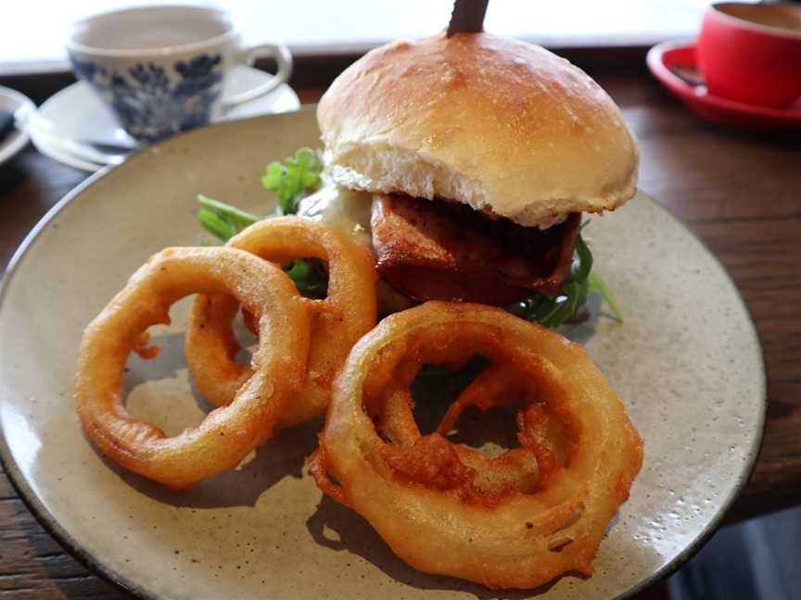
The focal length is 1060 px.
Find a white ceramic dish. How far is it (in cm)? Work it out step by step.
Position in the image: (102, 127)
Edge pixels: (31, 136), (293, 90)
Span in pixels = √((293 - 31)² + (136 - 90)²) = 266 px
True span ≈ 13.1 cm
Distance = focal length · true span / span in pixels = 1060 · 13.1 / 266 = 52.2 cm
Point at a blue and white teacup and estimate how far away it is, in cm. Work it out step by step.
Position in the image: (167, 67)
Edge pixels: (70, 59), (289, 72)
Span in pixels = √((289 - 70)² + (72 - 59)²) = 219 px
True span ≈ 10.5 cm
Distance = focal length · true span / span in pixels = 1060 · 10.5 / 219 = 50.8 cm
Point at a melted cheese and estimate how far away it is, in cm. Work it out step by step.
Position in the image: (341, 211)
Edge pixels: (307, 196), (369, 224)
Span in pixels = √((369 - 307)² + (224 - 196)²) = 68 px
True span ≈ 2.6 cm
Distance = focal length · true span / span in pixels = 1060 · 2.6 / 68 = 40.5 cm
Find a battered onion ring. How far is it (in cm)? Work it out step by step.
Position in the image: (439, 474)
Edge pixels: (334, 393), (617, 505)
Span in pixels = √((617 - 334)² + (505 - 393)²) = 304 px
True span ≈ 9.2 cm
Distance = focal length · true span / span in pixels = 1060 · 9.2 / 304 = 32.1 cm
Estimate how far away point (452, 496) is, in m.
0.315
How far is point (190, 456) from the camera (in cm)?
32.4
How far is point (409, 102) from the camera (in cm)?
35.7
